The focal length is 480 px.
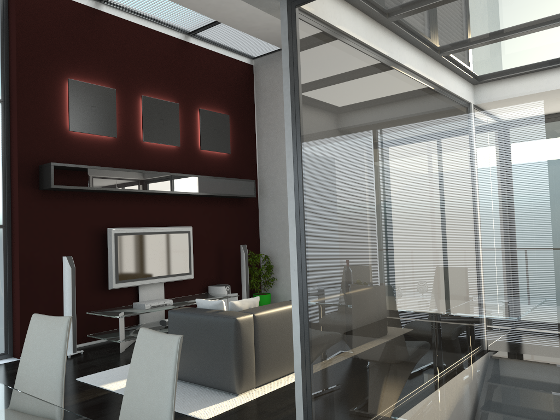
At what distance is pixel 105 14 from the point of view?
6.74m

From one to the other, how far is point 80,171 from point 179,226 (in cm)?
176

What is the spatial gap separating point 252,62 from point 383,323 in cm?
755

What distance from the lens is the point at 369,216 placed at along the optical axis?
2.45 m

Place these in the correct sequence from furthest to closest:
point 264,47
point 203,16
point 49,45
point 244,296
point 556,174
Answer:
point 264,47
point 244,296
point 203,16
point 49,45
point 556,174

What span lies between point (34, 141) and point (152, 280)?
7.81ft

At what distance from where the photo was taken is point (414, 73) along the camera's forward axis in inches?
90.8

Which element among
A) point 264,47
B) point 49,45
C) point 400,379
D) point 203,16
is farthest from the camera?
point 264,47

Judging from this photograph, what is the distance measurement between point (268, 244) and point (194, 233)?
5.22 ft

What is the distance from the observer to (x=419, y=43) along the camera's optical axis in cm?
229

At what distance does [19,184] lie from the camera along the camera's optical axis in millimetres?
5716

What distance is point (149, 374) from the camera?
197 centimetres

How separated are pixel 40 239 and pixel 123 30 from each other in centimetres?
318

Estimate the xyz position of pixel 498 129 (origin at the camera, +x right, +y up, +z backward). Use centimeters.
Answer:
(93, 34, -207)

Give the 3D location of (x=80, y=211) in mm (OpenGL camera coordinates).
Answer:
(-2588, -25, -6280)

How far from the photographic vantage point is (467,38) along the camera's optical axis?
2.15m

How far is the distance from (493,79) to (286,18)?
125 centimetres

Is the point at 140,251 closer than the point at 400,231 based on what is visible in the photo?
No

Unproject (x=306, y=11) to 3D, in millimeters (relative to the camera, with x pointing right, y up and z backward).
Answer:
(148, 1111, -2709)

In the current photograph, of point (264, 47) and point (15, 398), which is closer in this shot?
point (15, 398)

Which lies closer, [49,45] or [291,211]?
[291,211]

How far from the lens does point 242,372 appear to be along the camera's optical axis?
4.06 meters

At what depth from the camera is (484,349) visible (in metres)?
2.09
